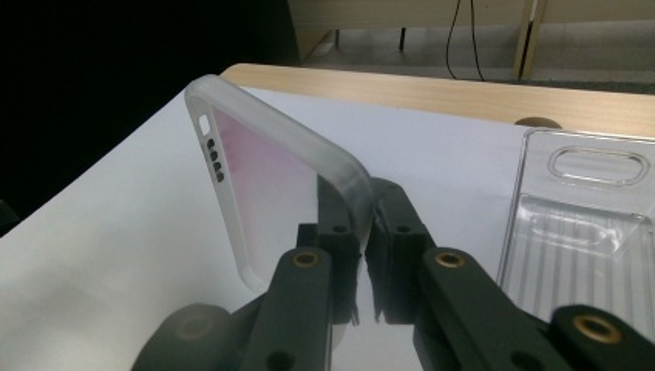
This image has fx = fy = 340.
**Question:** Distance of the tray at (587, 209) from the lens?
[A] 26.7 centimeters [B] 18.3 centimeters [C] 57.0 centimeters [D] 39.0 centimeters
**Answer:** A

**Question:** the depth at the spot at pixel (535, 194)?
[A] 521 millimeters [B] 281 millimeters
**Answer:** B

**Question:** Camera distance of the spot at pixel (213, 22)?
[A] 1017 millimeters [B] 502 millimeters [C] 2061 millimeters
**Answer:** A

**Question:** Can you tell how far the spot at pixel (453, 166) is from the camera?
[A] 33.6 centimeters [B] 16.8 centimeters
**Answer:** A

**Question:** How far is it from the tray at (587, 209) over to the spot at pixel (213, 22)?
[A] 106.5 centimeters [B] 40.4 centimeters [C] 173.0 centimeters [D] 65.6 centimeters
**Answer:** A

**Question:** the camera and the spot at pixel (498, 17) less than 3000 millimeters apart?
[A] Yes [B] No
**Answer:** A

